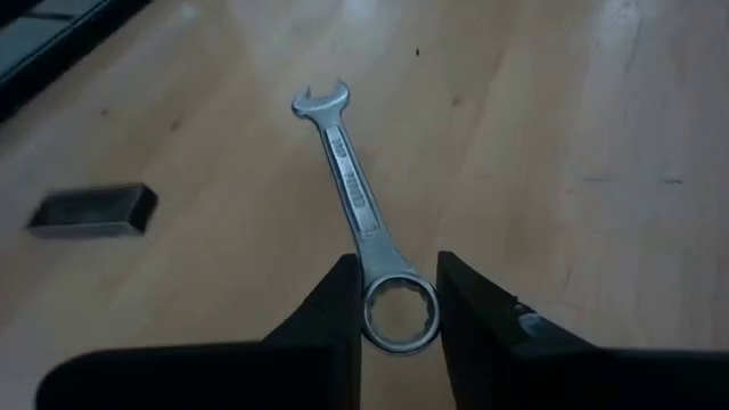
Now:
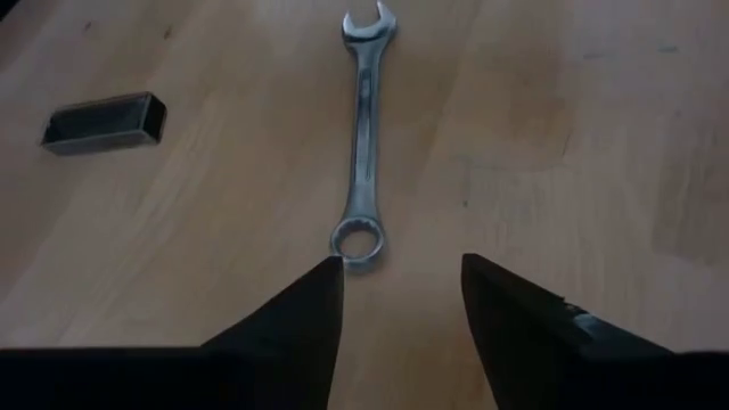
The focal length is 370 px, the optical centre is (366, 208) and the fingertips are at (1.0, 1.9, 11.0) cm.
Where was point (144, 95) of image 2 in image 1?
[137, 185]
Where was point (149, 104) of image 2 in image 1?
[140, 196]
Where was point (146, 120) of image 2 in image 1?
[133, 211]
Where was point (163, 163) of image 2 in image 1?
[147, 251]
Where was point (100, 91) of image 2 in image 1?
[97, 178]
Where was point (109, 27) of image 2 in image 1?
[122, 115]
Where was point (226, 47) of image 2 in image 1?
[226, 141]
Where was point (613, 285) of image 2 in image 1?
out of view
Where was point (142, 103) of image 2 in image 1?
[134, 194]
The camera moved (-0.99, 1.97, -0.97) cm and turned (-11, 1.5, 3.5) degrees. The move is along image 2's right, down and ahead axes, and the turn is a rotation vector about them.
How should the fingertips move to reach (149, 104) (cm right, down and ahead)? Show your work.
In image 1: (140, 196)
Lens distortion: small
Corrected for the turn = (140, 196) rotated by (11, -1.5, -3.5) degrees = (119, 138)
Disparity in y = 138 - 104 = 34 px
Pixels from centre = 138 - 208 = -70 px
Depth = (focal length * move down - pixels from centre * move ahead) / disparity = (370 * 1.97 - (-70) * (-0.97)) / 34 = (728.9 - 67.9) / 34 = 661 / 34 = 19.4 cm
Right of the camera = (x - centre x) * depth / focal length = (149 - 366) * 19.4 / 370 = -11.4 cm
Down from the camera = (y - centre y) * depth / focal length = (104 - 208) * 19.4 / 370 = -5.5 cm
From the fingertips = (right, down, depth) - fingertips = (-11.4, -5.5, 19.4) - (1.0, 1.9, 11.0) = (-12.4, -7.4, 8.4) cm
If I closed now, would that point be between the fingertips? no
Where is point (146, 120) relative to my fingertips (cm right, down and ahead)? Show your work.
In image 1: (133, 211)
Lens distortion: small
Corrected for the turn = (133, 211) rotated by (11, -1.5, -3.5) degrees = (114, 154)
Disparity in y = 154 - 120 = 34 px
Pixels from centre = 154 - 208 = -54 px
Depth = (focal length * move down - pixels from centre * move ahead) / disparity = (370 * 1.97 - (-54) * (-0.97)) / 34 = (728.9 - 52.38) / 34 = 676.52 / 34 = 19.9 cm
Right of the camera: about -12.0 cm
Down from the camera: about -4.8 cm
From the fingertips = (right, down, depth) - fingertips = (-12.0, -4.8, 19.9) - (1.0, 1.9, 11.0) = (-13.0, -6.7, 8.9) cm
If I closed now, would that point be between the fingertips? no
